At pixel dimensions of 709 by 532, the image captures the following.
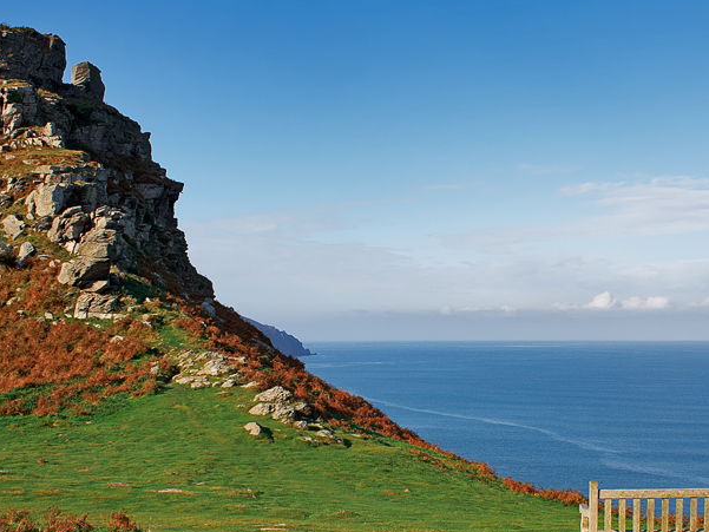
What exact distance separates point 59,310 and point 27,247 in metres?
6.01

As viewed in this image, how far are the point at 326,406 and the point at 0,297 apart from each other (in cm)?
2094

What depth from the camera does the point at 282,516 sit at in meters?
18.9

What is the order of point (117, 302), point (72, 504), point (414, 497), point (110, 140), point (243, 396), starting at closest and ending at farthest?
1. point (72, 504)
2. point (414, 497)
3. point (243, 396)
4. point (117, 302)
5. point (110, 140)

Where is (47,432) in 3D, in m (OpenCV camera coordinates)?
(-13.47, 7.35, 28.31)

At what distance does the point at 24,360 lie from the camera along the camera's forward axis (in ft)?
113

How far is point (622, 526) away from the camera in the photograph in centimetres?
1146

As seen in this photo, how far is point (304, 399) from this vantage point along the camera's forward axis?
32.2 metres

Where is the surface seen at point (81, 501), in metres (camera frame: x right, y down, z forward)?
(-7.97, 6.93, 18.77)

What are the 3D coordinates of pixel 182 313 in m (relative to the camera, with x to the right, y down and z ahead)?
(-10.45, 2.92, 39.09)

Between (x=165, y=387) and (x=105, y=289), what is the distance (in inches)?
373

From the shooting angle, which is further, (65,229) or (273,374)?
(65,229)

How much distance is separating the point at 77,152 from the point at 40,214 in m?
10.0

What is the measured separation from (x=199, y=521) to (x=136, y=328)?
21246 millimetres

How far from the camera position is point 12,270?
40319 millimetres

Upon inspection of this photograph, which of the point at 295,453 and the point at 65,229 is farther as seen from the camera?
the point at 65,229

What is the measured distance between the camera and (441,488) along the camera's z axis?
79.5ft

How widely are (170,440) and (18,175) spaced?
28302 mm

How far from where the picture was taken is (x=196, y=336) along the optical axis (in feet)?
121

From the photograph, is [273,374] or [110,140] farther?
[110,140]

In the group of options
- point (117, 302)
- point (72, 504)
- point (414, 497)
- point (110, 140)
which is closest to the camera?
point (72, 504)

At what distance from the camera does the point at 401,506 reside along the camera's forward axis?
21.3m

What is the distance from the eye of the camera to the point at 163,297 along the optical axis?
40967 millimetres
